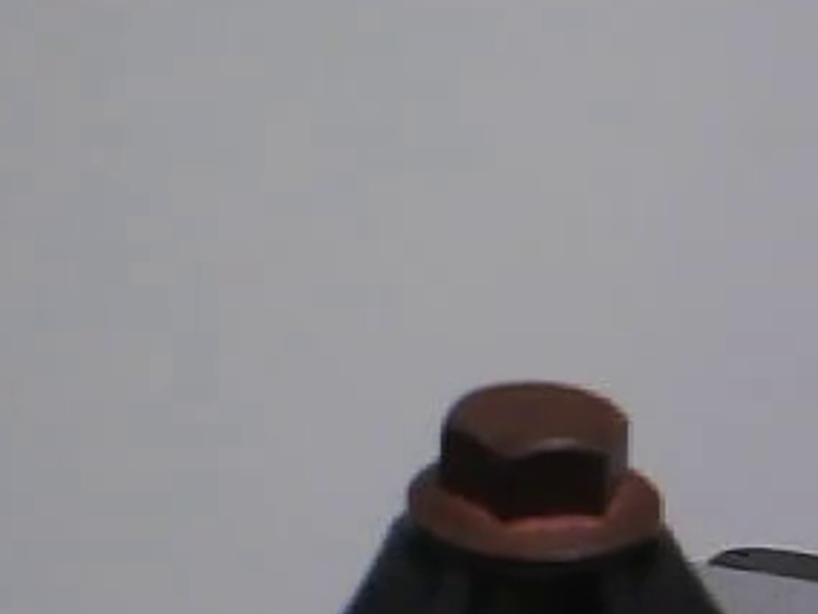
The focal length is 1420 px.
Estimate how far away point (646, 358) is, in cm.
64.5
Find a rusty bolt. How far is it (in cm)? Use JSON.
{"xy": [531, 445], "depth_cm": 10.7}
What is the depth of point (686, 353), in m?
0.641
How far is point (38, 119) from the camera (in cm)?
68.6
